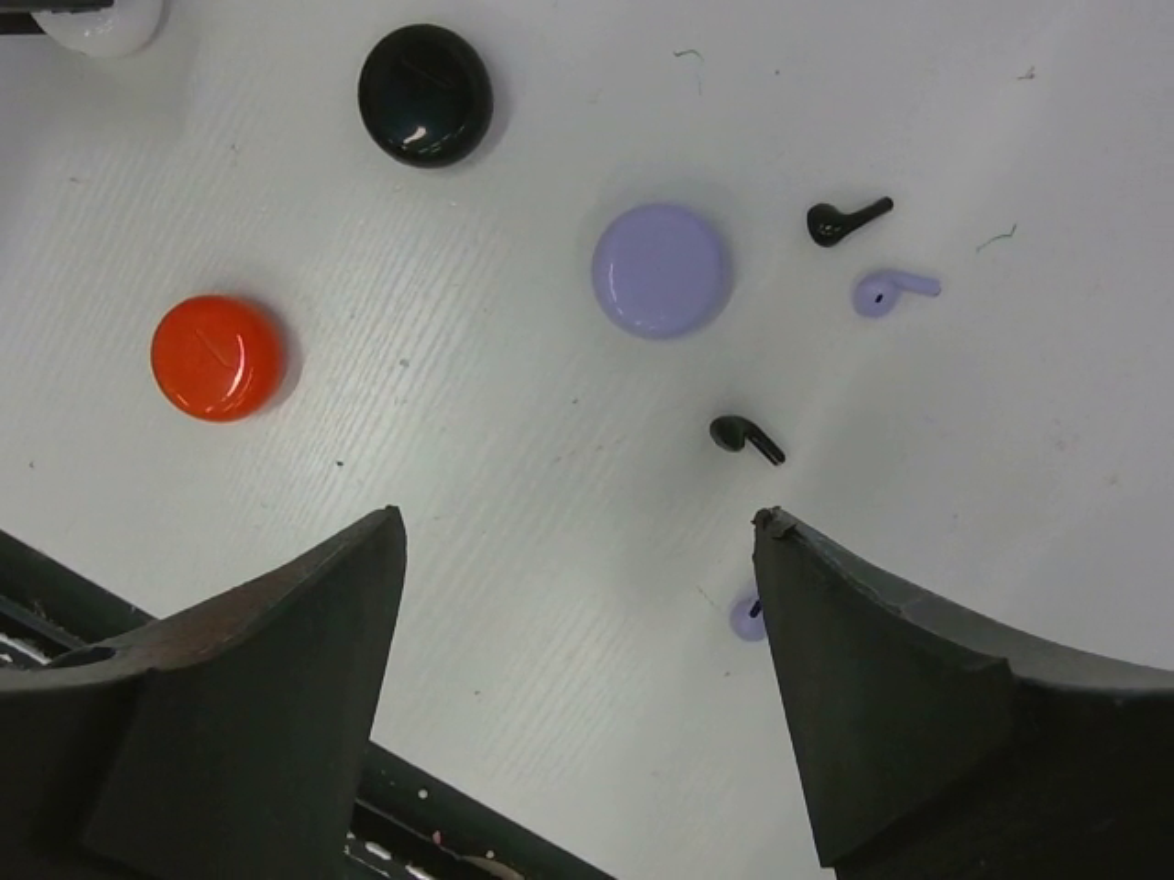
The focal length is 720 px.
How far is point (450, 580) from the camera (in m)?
0.30
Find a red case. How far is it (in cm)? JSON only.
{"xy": [217, 356], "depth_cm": 26.9}
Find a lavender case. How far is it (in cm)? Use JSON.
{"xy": [661, 270], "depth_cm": 25.8}
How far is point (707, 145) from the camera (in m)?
0.27
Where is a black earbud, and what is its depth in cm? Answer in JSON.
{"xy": [848, 220], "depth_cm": 26.1}
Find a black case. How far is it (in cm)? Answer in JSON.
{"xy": [422, 94], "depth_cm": 25.3}
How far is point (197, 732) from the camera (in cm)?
6.9
